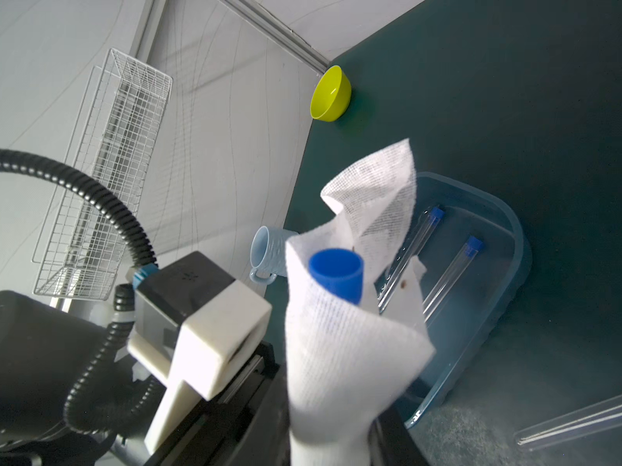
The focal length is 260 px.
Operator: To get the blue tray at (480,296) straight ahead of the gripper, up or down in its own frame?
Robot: To aim directly at the blue tray at (480,296), the end effector must shift, in its own frame, down.
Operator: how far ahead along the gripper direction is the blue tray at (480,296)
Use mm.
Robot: The blue tray at (480,296): 158 millimeters.
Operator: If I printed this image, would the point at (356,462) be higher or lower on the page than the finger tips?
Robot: In the image, the point at (356,462) appears lower than the finger tips.
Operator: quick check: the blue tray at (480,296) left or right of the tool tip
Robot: Confirmed: right.
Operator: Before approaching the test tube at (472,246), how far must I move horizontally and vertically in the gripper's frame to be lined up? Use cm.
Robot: The gripper should go 16.8 centimeters to the right and 6.0 centimeters down.
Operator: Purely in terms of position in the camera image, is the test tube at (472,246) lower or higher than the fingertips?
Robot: In the camera image, the test tube at (472,246) appears higher than the fingertips.
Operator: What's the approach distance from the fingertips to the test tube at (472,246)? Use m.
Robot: The test tube at (472,246) is 0.191 meters ahead.
